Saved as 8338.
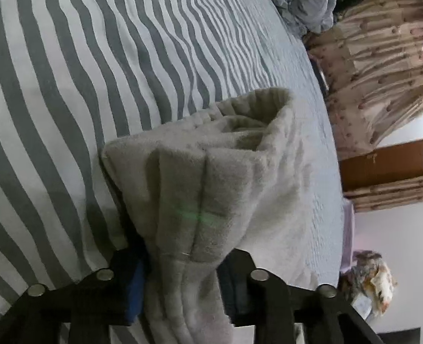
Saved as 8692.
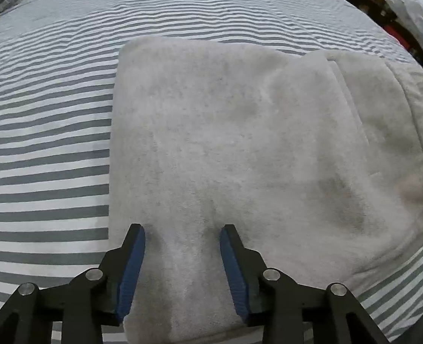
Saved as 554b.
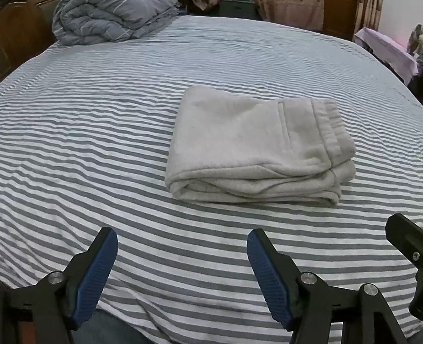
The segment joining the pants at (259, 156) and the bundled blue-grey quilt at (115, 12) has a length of 91.3 centimetres.
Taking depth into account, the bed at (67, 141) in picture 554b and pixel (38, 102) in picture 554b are 25.9 centimetres apart.
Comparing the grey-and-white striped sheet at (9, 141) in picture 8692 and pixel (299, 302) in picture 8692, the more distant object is the grey-and-white striped sheet at (9, 141) in picture 8692.
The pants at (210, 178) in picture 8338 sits 7.6 centimetres from the camera.
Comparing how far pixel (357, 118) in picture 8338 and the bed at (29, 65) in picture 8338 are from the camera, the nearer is the bed at (29, 65) in picture 8338.
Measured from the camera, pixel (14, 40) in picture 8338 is 6.1 centimetres away.
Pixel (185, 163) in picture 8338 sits 7.8 centimetres from the camera.
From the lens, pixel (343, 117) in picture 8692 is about 14.3 centimetres away.
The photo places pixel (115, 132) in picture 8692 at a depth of 13.7 centimetres.
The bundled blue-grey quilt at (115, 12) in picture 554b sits 75.7 centimetres from the camera.
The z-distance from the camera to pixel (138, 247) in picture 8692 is 9.5 centimetres.
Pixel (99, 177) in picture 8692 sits 15.6 centimetres from the camera.
